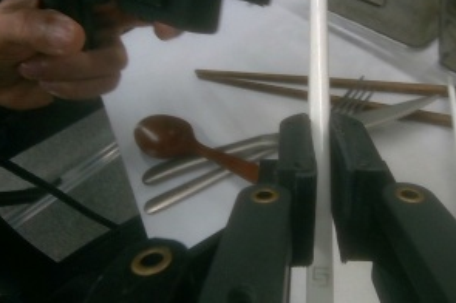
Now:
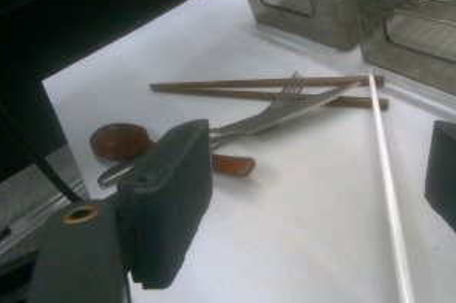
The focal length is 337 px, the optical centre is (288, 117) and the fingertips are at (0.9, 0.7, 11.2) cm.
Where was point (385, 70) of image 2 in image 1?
out of view
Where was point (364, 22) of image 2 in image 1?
[450, 22]
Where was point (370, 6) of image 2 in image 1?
out of view
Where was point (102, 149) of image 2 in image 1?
[146, 143]
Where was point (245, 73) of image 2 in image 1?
[299, 67]
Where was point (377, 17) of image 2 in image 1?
out of view
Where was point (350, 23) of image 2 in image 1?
[428, 18]
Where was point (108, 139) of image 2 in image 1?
[153, 133]
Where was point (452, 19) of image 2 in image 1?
out of view
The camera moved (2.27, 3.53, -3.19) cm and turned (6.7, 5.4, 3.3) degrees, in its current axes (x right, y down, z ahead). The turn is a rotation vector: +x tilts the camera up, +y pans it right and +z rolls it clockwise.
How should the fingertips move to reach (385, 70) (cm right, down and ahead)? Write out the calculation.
Same point in image 1: out of view, so can't triangulate
Depth ~ 29.0 cm
Right of the camera = (x - centre x) * depth / focal length = (385 - 288) * 29.0 / 337 = 8.3 cm
Down from the camera = (y - centre y) * depth / focal length = (70 - 117) * 29.0 / 337 = -4.0 cm
From the fingertips = (right, down, depth) - fingertips = (8.3, -4.0, 29.0) - (0.9, 0.7, 11.2) = (7.4, -4.7, 17.8) cm
Is that point where the fingertips would close? no
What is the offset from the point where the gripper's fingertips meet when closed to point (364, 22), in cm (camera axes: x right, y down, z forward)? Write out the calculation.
Same point in image 1: (450, 22)
Lens distortion: small
With the camera's turn undone = (450, 22) rotated by (-6.7, -5.4, -3.3) degrees = (405, 59)
Shift in x = 405 - 364 = 41 px
Pixels from centre = 405 - 288 = 117 px
Depth = (focal length * move right - pixels from centre * move ahead) / shift = (337 * 2.27 - 117 * (-3.19)) / 41 = (764.99 - (-373.23)) / 41 = 1138.22 / 41 = 27.8 cm
Right of the camera = (x - centre x) * depth / focal length = (364 - 288) * 27.8 / 337 = 6.3 cm
Down from the camera = (y - centre y) * depth / focal length = (22 - 117) * 27.8 / 337 = -7.8 cm
From the fingertips = (right, down, depth) - fingertips = (6.3, -7.8, 27.8) - (0.9, 0.7, 11.2) = (5.4, -8.5, 16.6) cm
Is that point where the fingertips would close? no
